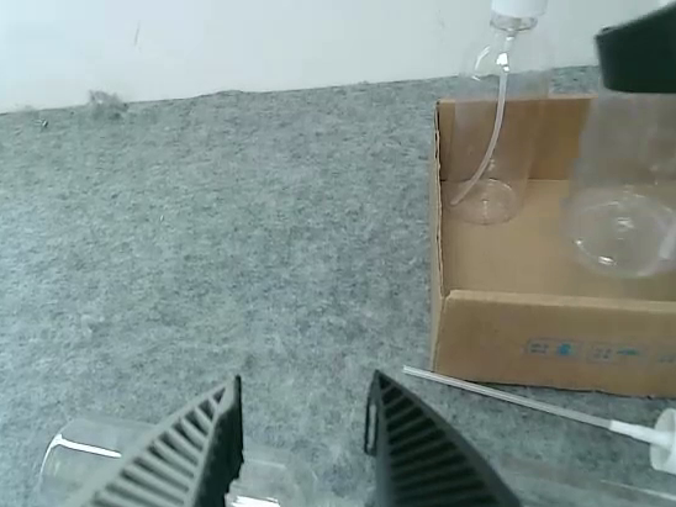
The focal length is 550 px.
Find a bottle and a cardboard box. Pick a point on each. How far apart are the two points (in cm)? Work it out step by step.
Bottle: at (506, 67), depth ≈ 25.8 cm
Cardboard box: at (519, 315), depth ≈ 20.6 cm
Offset in the image plane ≈ 11.4 cm
Depth offset = 25.8 - 20.6 = 5.2 cm
Distance = sqrt(offset in the image plane^2 + depth offset^2) = sqrt(11.4^2 + 5.2^2) = 12.5 cm
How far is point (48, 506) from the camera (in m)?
0.229
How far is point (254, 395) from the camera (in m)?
0.255
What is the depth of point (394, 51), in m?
0.430
